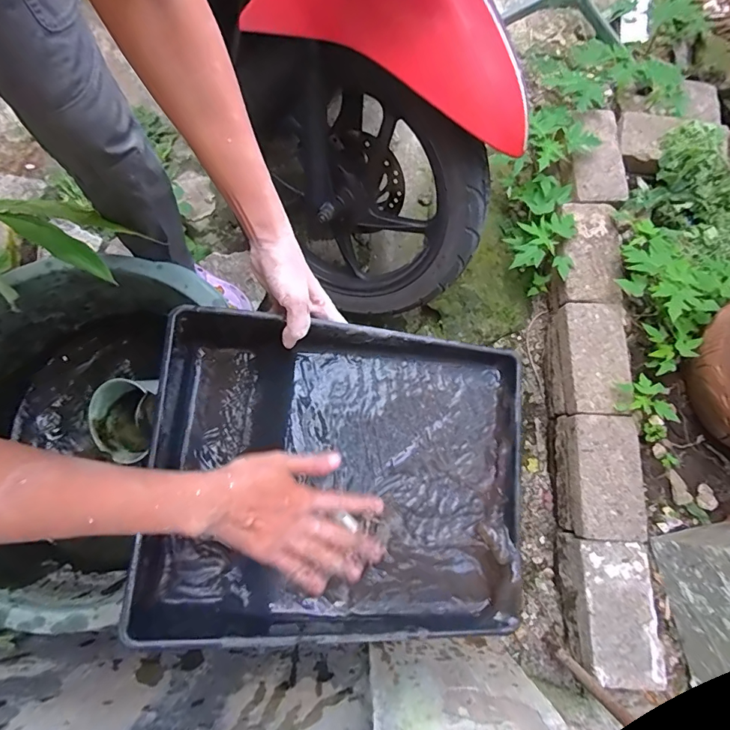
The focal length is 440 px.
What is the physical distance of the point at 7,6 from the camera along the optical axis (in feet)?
1.294

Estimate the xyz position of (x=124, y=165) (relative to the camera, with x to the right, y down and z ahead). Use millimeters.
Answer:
(-300, -249, 547)

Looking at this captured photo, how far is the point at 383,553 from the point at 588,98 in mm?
979

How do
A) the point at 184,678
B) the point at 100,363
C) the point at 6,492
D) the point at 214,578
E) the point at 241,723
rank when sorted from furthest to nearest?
the point at 100,363 > the point at 184,678 > the point at 241,723 > the point at 214,578 > the point at 6,492

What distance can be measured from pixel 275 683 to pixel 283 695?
0.032 m

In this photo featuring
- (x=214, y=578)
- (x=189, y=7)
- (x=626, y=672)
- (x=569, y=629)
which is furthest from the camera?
(x=569, y=629)

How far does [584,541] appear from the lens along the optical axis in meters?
0.737

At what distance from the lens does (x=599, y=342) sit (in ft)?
2.692

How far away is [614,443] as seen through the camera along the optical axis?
76.8 centimetres

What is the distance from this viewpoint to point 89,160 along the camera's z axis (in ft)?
1.750

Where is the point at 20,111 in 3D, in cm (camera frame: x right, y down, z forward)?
(-38.4, -28.3, 48.9)

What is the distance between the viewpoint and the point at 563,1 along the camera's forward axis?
93.0 centimetres

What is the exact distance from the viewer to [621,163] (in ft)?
3.005

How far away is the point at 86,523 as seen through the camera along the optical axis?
290 mm

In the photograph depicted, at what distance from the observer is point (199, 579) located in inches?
16.09

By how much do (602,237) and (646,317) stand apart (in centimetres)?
18.6

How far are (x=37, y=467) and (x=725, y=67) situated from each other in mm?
1723

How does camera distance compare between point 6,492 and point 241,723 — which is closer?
point 6,492

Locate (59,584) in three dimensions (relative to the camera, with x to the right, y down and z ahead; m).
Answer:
(-0.472, 0.339, 0.678)

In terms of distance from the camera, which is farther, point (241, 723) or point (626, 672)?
point (626, 672)

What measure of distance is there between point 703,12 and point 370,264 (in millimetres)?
1167

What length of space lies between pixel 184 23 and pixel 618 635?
92.9cm

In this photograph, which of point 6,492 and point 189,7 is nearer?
point 6,492
